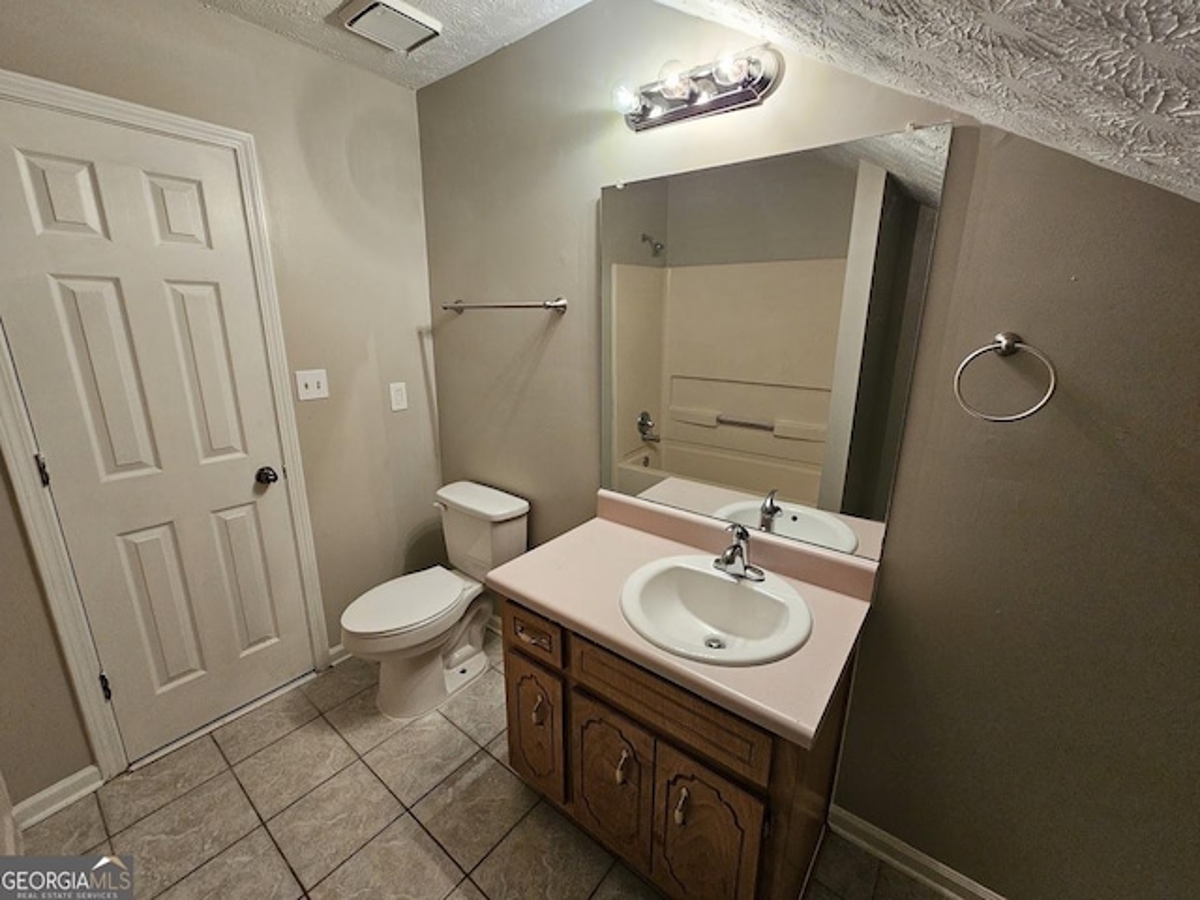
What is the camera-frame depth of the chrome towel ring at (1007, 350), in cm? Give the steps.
Edges: (952, 378), (1058, 378)
Actual size across the line of sight ≈ 21.0 cm
Size in the image = 1058 - 952 = 106 px
Focal length ≈ 490 px
Distance from the camera = focal length × actual size / size in the image = 490 × 21.0 / 106 = 97.1 cm
